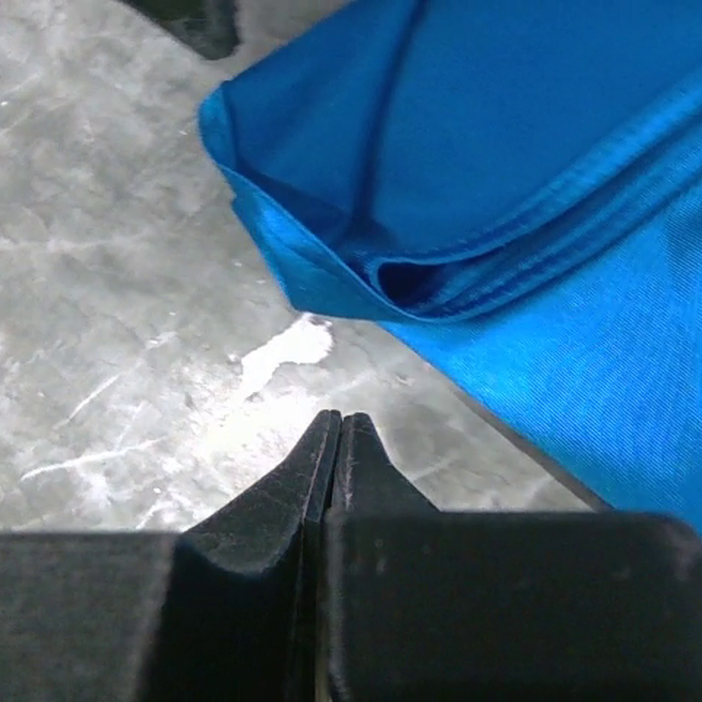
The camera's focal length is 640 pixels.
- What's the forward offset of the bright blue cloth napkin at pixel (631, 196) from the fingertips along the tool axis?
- 1.6 inches
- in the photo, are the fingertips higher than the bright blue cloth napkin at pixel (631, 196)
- no
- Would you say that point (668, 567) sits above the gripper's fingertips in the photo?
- no
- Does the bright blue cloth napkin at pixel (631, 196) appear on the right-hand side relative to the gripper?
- yes
